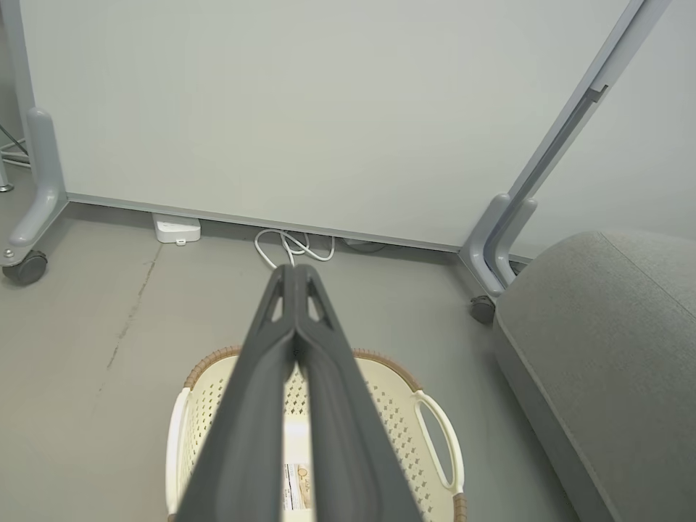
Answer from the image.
<question>Please tell me the depth of the spot at pixel (226,357) as seen from the camera.
A. 40.2 cm B. 77.9 cm</question>
<answer>A</answer>
<question>Distance from camera: which is greater, the spot at pixel (165,46) or the spot at pixel (123,457)?
A. the spot at pixel (165,46) B. the spot at pixel (123,457)</question>
<answer>A</answer>
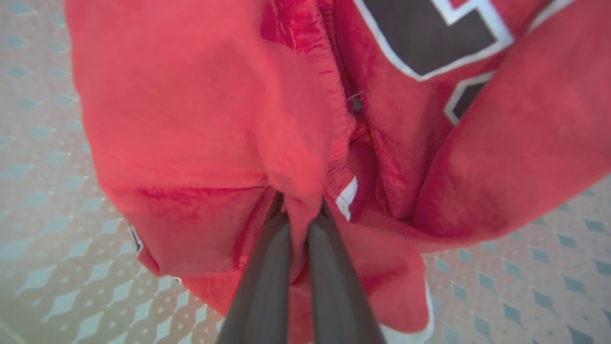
<question>Please tell me the depth of the spot at pixel (46,203) as seen from the camera.
A. 8.9 cm B. 30.9 cm C. 16.5 cm</question>
<answer>A</answer>
<question>Distance from camera: which is greater, the spot at pixel (450,275) or the spot at pixel (544,307)?
A. the spot at pixel (544,307) B. the spot at pixel (450,275)</question>
<answer>B</answer>
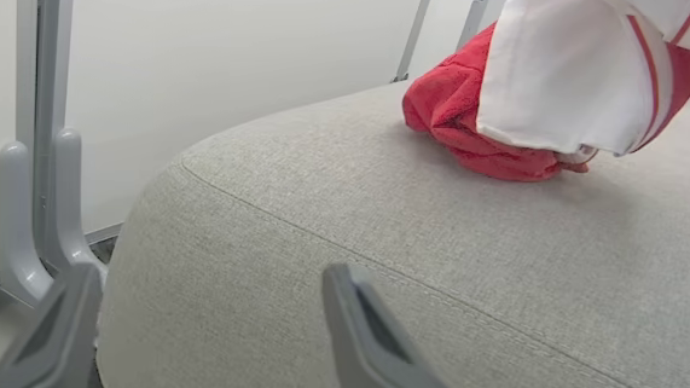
<question>Please tell me the depth of the spot at pixel (458,93) as seen from the camera.
A. 43.7 cm B. 88.3 cm</question>
<answer>A</answer>
<question>Distance from camera: which is greater, the spot at pixel (422,244) or the spot at pixel (163,173)?
A. the spot at pixel (422,244) B. the spot at pixel (163,173)</question>
<answer>B</answer>
